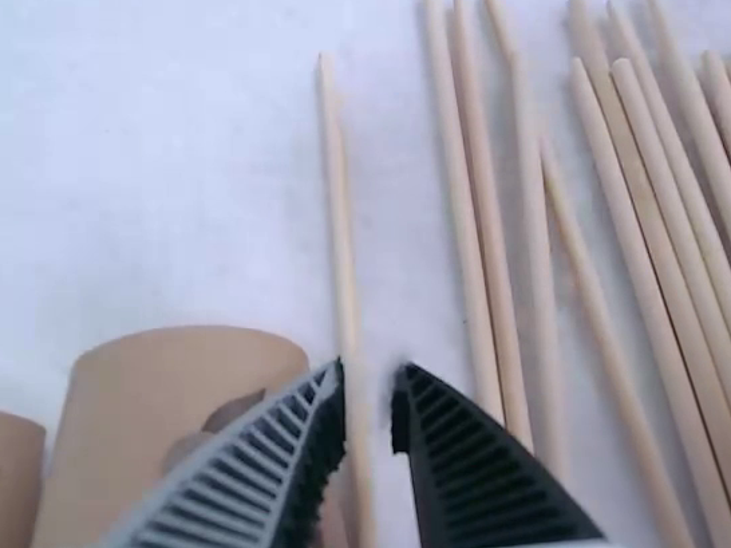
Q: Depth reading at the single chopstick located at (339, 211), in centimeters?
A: 18.0 centimetres
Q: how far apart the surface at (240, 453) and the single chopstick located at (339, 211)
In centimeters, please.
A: 9.3 centimetres
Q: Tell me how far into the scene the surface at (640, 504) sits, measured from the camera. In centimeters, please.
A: 13.8 centimetres
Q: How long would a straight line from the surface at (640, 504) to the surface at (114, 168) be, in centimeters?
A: 18.3 centimetres
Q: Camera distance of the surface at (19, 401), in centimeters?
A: 18.3 centimetres
